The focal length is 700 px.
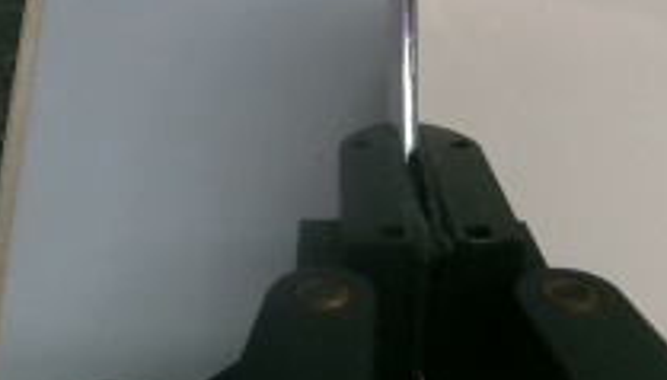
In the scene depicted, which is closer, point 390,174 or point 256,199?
point 390,174

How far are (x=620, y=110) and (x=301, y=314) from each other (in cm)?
12.9

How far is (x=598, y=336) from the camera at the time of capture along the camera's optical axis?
0.221ft

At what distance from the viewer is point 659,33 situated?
17.6 centimetres

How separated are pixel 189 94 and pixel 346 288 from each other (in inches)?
3.39

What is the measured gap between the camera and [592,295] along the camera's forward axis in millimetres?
74

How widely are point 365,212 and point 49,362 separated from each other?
8.4 centimetres

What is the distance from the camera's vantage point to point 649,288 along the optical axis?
169 millimetres

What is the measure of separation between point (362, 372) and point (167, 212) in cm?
9.1

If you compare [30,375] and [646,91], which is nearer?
[30,375]

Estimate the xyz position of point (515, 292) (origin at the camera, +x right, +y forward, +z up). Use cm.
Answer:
(1.9, 7.4, -1.1)

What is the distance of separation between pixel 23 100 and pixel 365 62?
75mm

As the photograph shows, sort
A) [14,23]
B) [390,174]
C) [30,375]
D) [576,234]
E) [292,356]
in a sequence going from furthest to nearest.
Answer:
[14,23] → [576,234] → [30,375] → [390,174] → [292,356]

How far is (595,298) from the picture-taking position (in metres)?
0.073

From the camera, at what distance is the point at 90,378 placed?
13.8 cm

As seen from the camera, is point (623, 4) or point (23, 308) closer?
point (23, 308)

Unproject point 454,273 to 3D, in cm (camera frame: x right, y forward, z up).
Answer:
(1.4, 7.9, -0.9)

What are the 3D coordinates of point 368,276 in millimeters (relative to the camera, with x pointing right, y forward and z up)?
(4, 80, -10)

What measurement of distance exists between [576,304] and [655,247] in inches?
4.42

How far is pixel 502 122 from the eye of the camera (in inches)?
6.36

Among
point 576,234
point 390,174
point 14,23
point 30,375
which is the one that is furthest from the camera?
point 14,23

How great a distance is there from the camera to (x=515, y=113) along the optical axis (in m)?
0.163

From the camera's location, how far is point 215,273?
147mm
